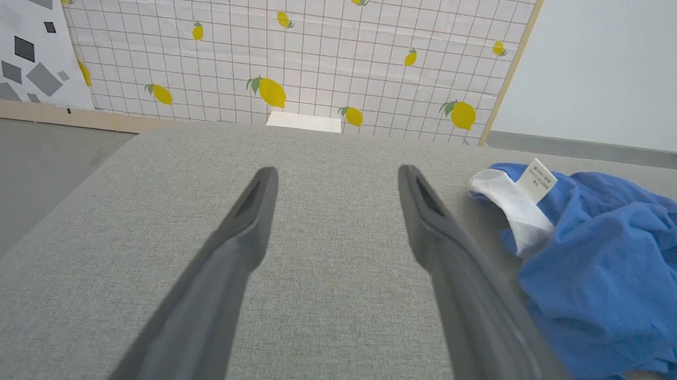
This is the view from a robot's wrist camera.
Operator: Is the garment at <617, 266> nearer the camera than the small white sewn-in label at <537, 181>, or is it the reverse?
Robot: The garment
Operator: The small white sewn-in label at <537, 181> — how wide is it in reality?
Robot: 0.9 inches
